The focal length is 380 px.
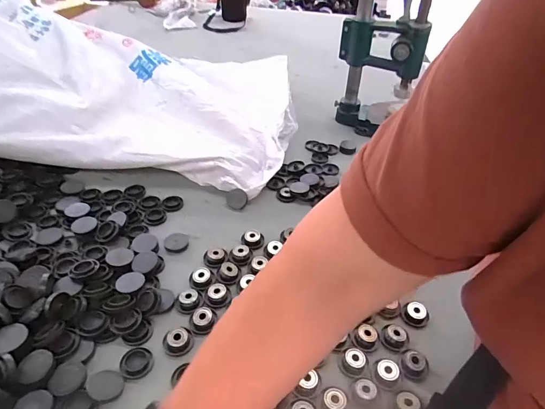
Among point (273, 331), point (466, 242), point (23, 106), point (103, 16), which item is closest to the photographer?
point (466, 242)

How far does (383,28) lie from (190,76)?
410mm

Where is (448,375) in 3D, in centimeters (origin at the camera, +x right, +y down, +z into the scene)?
(18.7, 18.2, 39.5)

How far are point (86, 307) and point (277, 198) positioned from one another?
0.313 metres

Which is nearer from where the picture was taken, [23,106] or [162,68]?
[23,106]

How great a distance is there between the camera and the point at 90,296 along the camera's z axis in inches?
17.32

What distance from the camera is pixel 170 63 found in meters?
0.836

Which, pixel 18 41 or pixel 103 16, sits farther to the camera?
pixel 103 16

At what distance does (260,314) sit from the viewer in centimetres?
23.2

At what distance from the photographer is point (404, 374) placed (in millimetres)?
396

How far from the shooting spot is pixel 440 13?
69.6cm

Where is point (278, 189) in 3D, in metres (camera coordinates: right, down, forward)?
(0.012, -0.026, 0.641)

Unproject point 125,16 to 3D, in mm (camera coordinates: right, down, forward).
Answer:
(-558, -717, 1473)

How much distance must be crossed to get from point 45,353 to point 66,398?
5.1cm

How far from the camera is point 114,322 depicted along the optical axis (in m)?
0.424

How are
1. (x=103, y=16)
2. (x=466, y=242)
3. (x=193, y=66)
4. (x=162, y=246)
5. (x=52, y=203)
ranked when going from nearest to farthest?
(x=466, y=242)
(x=162, y=246)
(x=52, y=203)
(x=193, y=66)
(x=103, y=16)

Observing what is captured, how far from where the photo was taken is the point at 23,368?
0.373 m

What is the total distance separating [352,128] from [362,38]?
0.178 m

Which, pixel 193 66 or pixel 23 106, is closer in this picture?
pixel 23 106

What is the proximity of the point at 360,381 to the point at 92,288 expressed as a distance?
316 millimetres

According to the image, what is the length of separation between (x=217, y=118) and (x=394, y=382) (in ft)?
1.695

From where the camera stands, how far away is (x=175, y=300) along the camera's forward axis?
1.513ft

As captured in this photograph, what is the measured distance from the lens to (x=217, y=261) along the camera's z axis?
19.83 inches
